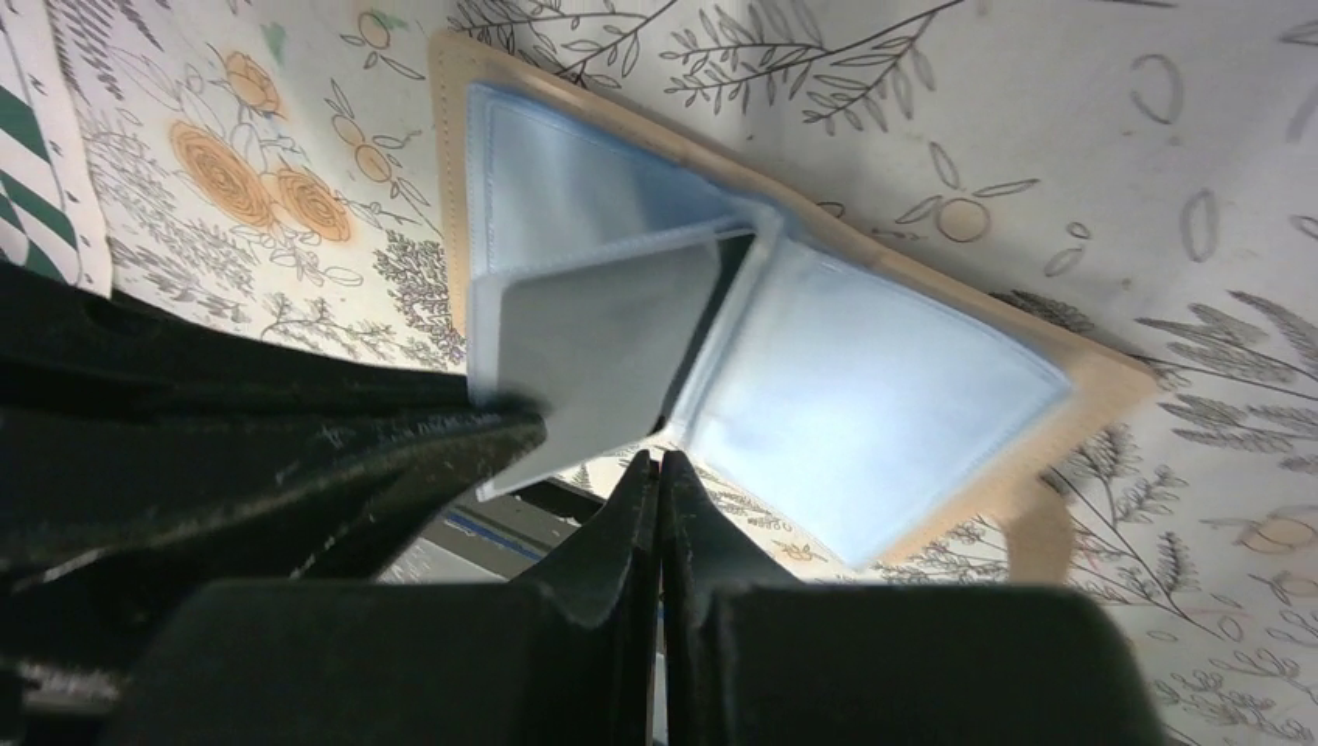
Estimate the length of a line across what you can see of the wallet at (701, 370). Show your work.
True span ≈ 18.6 cm
Edge pixels: (446, 253), (1070, 540)
Span in pixels = sqrt((1070 - 446)^2 + (540 - 253)^2) = 687 px
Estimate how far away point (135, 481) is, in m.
0.086
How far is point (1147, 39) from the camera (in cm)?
9.1
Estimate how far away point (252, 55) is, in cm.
17.3
